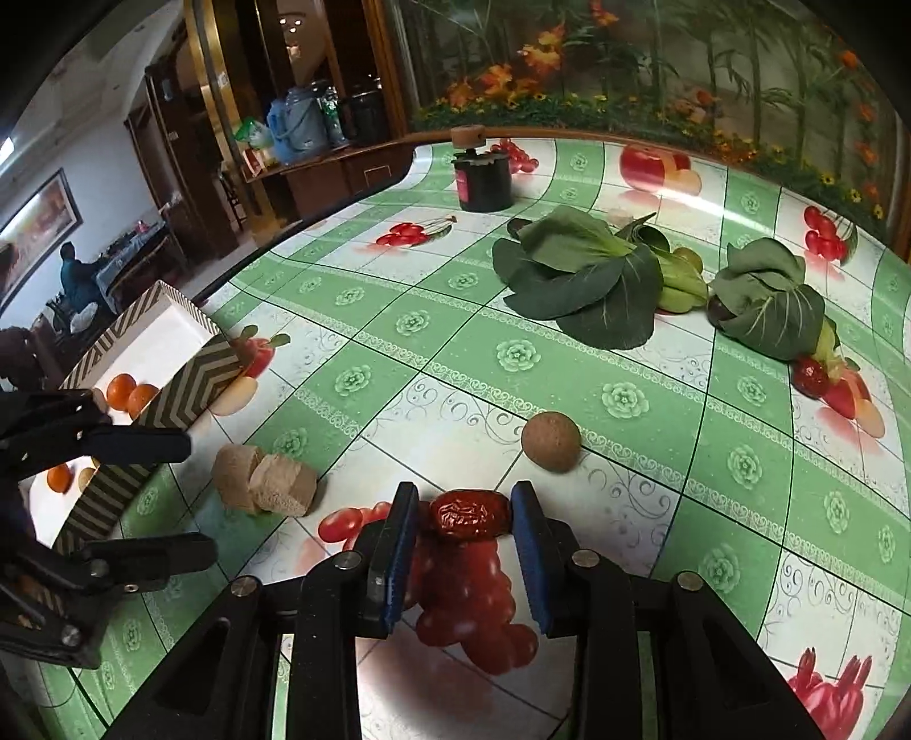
distance camera to the round brown fruit: 12.2 centimetres.
line length the dark jar near (484, 180) to the printed tablecloth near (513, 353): 21.7 centimetres.
the round brown fruit width (real): 2.4 centimetres.
the dried date depth (from camera): 11.3 centimetres.
